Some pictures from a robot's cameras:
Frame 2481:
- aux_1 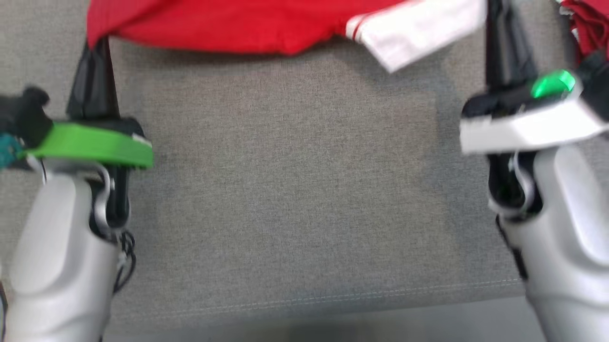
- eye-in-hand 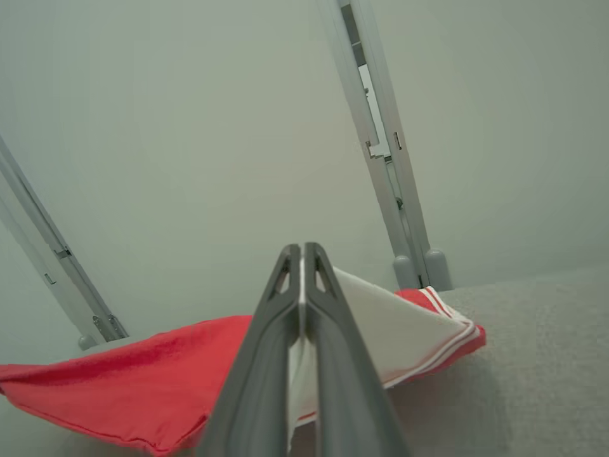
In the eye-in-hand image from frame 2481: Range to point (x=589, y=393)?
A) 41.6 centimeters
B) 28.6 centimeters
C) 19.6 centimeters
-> C
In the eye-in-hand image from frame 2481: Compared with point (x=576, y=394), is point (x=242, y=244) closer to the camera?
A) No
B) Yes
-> A
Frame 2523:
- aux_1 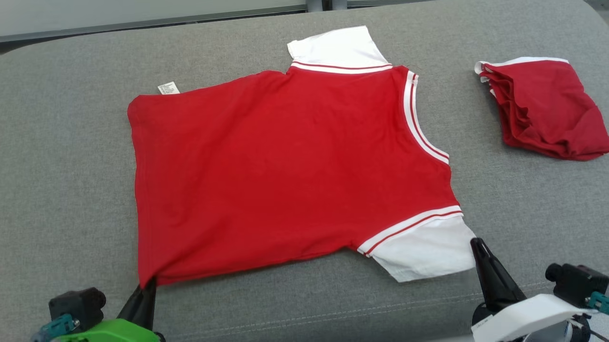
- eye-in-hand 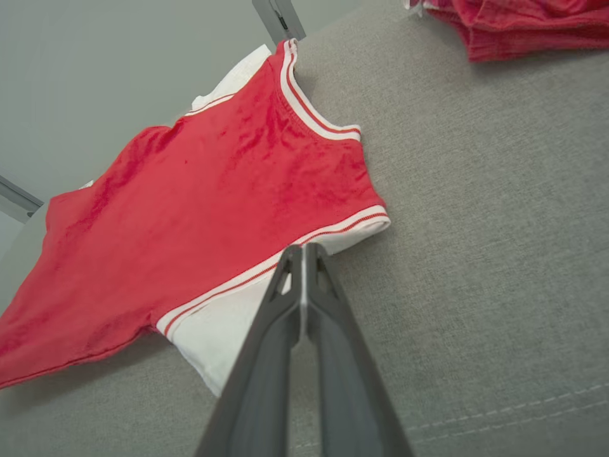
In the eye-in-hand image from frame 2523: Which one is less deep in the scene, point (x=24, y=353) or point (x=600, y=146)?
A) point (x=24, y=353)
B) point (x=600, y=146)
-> B
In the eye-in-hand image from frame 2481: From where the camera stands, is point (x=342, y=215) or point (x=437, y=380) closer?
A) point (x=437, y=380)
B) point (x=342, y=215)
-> A
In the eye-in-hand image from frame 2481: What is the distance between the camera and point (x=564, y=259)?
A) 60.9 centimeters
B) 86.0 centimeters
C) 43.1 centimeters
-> A
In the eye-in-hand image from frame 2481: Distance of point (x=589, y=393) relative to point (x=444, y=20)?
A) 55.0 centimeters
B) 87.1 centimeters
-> A
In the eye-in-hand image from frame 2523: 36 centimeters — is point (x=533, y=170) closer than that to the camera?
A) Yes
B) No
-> A
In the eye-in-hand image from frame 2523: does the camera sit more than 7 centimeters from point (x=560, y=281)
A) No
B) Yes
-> B
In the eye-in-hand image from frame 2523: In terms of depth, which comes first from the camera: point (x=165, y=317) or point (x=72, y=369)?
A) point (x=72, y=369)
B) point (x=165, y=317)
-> B
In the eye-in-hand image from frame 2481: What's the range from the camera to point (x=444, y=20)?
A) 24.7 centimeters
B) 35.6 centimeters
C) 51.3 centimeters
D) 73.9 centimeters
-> C
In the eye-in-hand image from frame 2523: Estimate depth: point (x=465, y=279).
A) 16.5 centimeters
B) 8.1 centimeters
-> A
